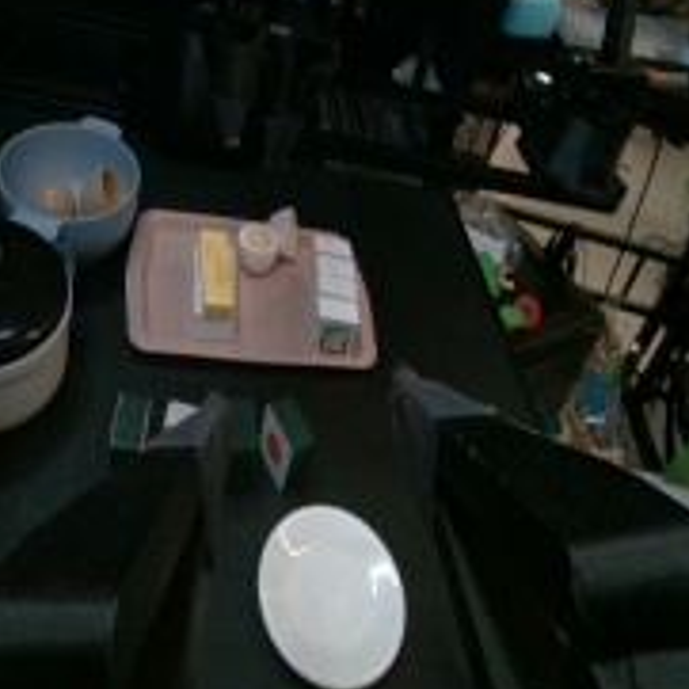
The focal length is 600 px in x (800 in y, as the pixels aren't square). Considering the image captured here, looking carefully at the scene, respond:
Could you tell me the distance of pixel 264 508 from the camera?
1.395ft

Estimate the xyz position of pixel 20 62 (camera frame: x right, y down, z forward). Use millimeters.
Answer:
(-368, -240, 642)

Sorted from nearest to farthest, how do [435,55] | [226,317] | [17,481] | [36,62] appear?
[17,481] → [226,317] → [36,62] → [435,55]

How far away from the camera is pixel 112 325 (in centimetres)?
47.3

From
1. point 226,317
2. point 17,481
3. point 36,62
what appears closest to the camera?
point 17,481

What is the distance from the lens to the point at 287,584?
393 mm

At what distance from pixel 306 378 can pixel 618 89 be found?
0.565m

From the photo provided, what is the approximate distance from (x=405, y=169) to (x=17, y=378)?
0.499 m

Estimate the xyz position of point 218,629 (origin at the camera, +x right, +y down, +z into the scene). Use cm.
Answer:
(-7.8, 13.3, 36.9)

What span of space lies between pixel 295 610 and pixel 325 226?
0.332 metres

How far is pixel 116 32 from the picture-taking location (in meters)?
0.732

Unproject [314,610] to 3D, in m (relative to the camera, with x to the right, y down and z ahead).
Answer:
(-0.020, 0.129, 0.390)

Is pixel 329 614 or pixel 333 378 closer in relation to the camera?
pixel 329 614

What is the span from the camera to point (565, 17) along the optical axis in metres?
0.987

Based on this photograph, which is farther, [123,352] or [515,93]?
[515,93]

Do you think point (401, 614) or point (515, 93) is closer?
point (401, 614)

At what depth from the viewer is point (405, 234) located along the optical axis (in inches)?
26.23

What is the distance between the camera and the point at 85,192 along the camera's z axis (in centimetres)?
50.5

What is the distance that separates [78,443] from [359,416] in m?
0.219

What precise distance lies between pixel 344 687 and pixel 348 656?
16mm

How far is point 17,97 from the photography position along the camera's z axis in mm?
598

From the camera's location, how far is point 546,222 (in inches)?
46.08

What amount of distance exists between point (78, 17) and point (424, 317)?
0.527 metres
